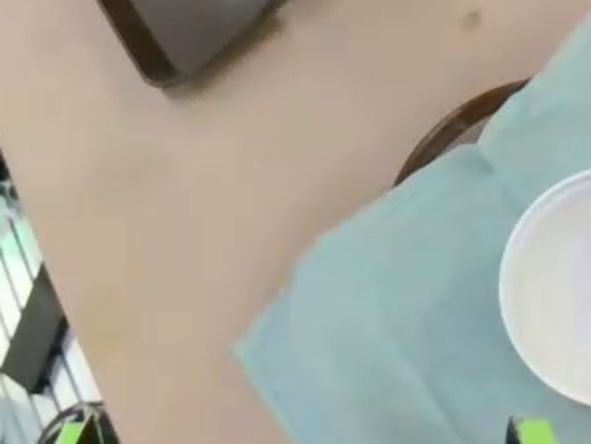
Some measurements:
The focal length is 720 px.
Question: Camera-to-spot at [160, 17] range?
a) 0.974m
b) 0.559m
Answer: b) 0.559m

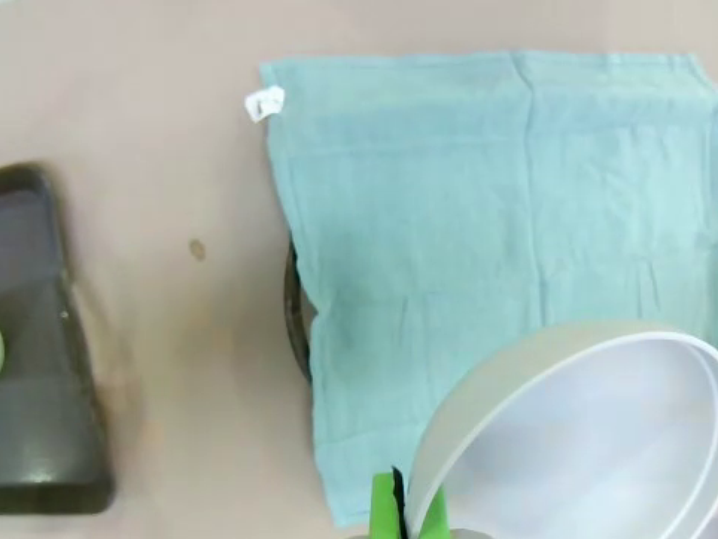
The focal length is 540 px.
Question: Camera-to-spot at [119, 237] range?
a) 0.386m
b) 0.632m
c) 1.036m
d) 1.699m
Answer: a) 0.386m

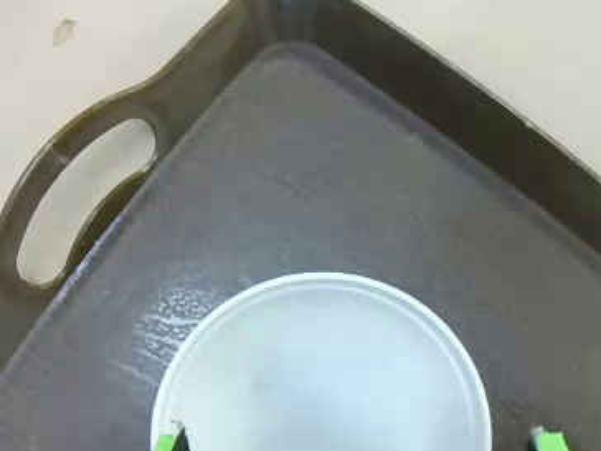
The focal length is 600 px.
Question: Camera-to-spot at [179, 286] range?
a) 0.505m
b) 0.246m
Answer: b) 0.246m

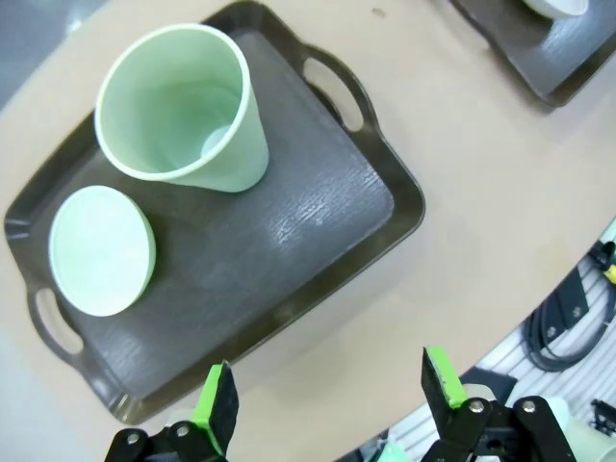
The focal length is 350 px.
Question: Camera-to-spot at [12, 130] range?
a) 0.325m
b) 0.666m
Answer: a) 0.325m

